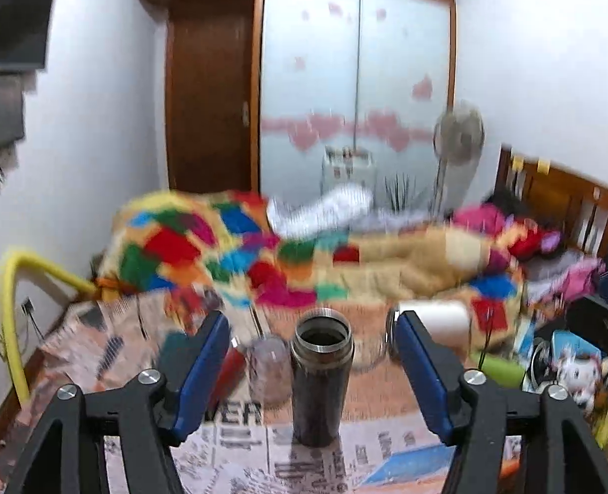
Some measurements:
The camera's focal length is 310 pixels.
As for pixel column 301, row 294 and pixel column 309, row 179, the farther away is pixel column 309, row 179.
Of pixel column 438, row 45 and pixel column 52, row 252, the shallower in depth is pixel column 52, row 252.
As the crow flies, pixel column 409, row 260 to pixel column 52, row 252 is 162.4 centimetres.
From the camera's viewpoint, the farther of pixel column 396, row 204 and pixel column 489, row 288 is pixel column 396, row 204.
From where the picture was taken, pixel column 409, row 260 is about 87.2 centimetres away.
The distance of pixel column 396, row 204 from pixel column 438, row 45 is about 139.7 centimetres.
